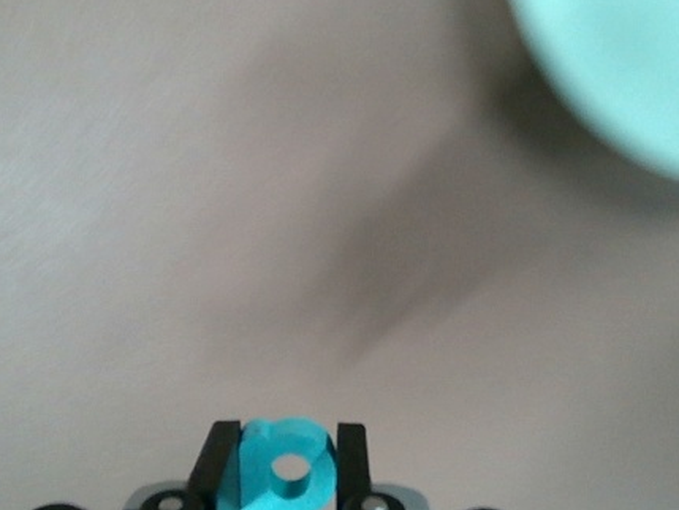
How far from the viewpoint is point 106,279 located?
0.226 m

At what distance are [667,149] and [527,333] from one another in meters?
0.086

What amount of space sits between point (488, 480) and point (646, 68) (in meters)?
0.175

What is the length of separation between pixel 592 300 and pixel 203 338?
0.506 ft

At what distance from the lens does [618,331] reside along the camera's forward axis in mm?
251

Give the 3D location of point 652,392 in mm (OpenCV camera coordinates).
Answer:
(132, 58, 260)

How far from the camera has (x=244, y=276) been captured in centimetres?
23.0

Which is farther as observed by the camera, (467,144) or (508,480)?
(508,480)

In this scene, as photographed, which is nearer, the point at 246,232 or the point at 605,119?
the point at 605,119

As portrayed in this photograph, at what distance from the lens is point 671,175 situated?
0.235 meters

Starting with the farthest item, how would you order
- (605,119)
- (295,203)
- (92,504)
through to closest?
1. (92,504)
2. (295,203)
3. (605,119)

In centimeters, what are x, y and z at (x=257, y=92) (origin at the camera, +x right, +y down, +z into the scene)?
(-2.9, -5.7, 21.4)

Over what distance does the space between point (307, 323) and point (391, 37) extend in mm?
110

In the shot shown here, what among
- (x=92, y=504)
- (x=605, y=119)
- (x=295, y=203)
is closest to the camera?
(x=605, y=119)

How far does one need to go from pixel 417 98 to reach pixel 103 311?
0.140 metres

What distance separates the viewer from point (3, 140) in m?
0.210

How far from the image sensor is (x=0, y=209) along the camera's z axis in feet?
0.708

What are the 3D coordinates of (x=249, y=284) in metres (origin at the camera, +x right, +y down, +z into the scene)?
(-0.034, 0.011, 0.231)

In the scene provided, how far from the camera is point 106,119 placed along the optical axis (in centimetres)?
21.1

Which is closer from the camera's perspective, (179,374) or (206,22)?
(206,22)

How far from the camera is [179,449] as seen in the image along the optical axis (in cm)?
24.5

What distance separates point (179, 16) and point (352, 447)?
151 millimetres

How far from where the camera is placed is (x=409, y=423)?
25.2cm
